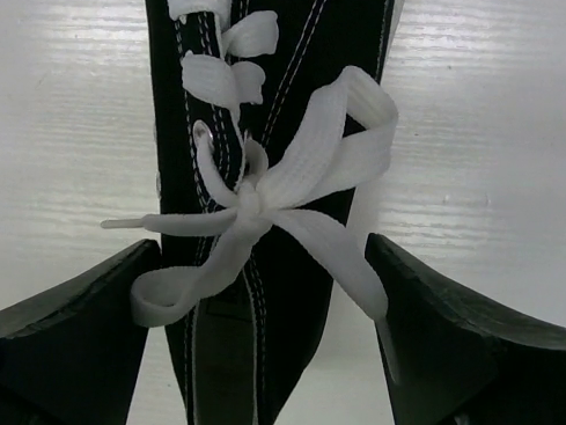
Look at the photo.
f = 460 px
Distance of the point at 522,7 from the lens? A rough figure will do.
6 in.
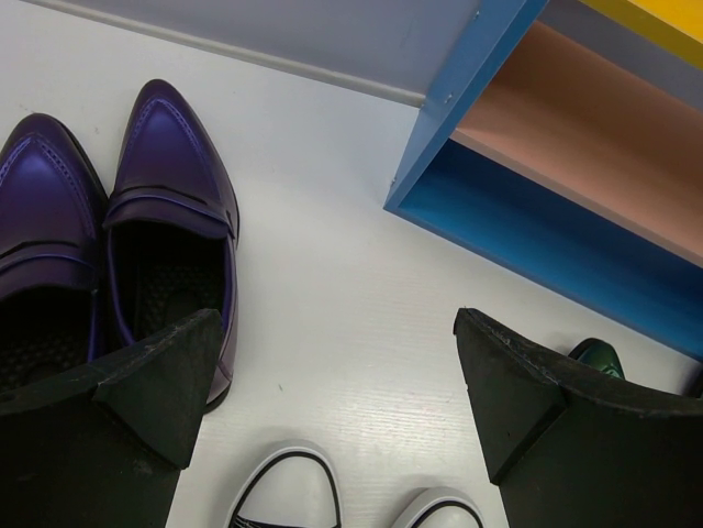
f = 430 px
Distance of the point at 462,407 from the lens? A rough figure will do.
16 in.
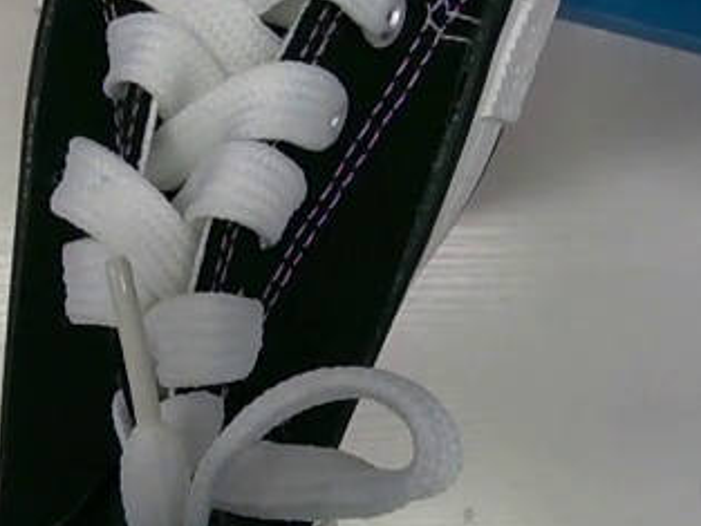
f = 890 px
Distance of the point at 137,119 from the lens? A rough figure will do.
5 in.
